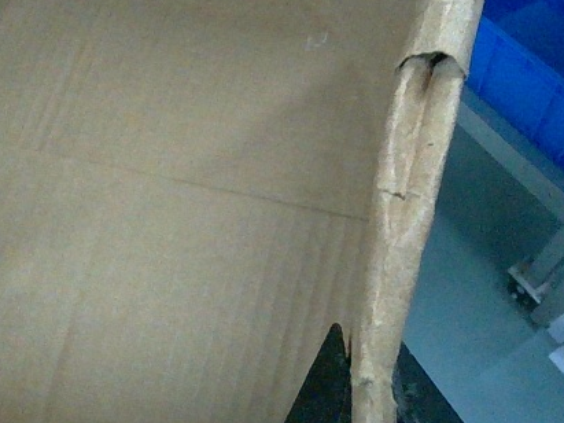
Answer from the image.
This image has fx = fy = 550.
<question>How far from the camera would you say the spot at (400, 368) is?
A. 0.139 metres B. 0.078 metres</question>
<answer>B.</answer>
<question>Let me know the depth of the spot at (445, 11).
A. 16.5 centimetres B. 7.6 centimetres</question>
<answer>B.</answer>
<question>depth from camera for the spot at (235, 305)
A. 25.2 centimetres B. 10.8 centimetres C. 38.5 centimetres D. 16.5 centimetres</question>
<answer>A.</answer>
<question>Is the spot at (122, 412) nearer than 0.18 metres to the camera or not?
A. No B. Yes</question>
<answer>A.</answer>
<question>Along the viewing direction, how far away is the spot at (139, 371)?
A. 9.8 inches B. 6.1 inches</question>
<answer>A.</answer>
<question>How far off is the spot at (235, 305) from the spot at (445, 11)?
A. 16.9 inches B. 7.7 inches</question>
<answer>B.</answer>
